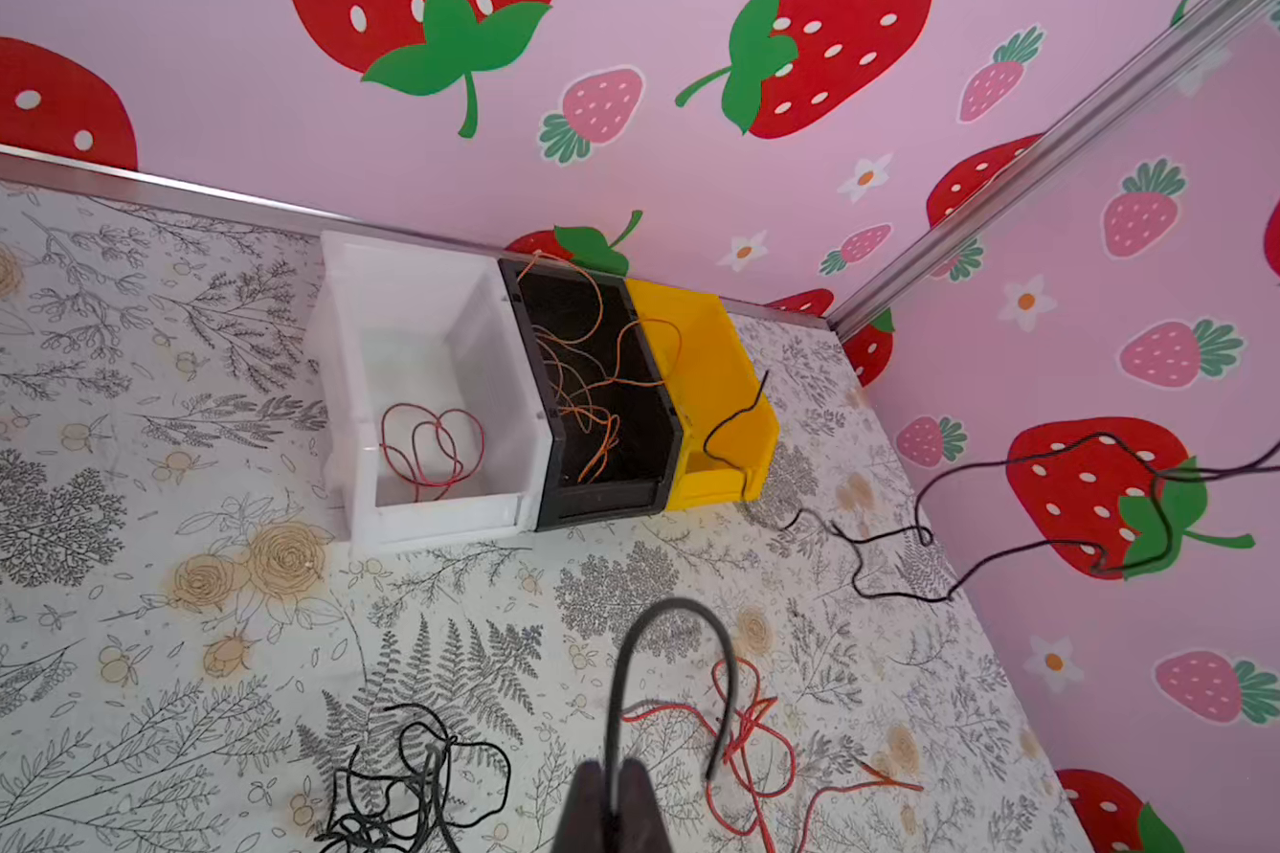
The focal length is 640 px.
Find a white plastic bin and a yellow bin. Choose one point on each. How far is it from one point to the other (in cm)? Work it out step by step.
White plastic bin: pixel (413, 331), depth ~ 49.0 cm
Yellow bin: pixel (712, 383), depth ~ 61.9 cm
Difference in the image plane ~ 25.0 cm
Depth difference = 61.9 - 49.0 = 12.9 cm
Straight-line distance = sqrt(difference in the image plane**2 + depth difference**2) = sqrt(25.0**2 + 12.9**2) = 28.1 cm
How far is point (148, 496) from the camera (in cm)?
34.5
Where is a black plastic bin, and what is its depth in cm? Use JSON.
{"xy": [553, 299], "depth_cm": 51.4}
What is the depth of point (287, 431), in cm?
40.4
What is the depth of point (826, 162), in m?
0.671
